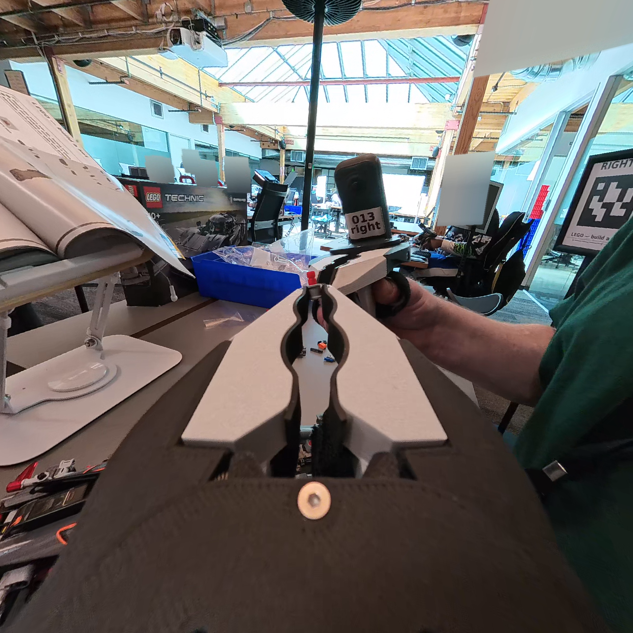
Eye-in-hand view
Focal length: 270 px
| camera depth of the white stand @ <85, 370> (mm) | 377 |
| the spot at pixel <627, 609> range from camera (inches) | 6.2 |
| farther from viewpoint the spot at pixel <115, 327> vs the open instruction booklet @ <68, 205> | spot at pixel <115, 327> |
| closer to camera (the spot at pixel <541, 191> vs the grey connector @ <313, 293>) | grey connector @ <313, 293> |
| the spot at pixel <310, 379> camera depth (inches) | 16.6 |
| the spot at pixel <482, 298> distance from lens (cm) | 60.0 |
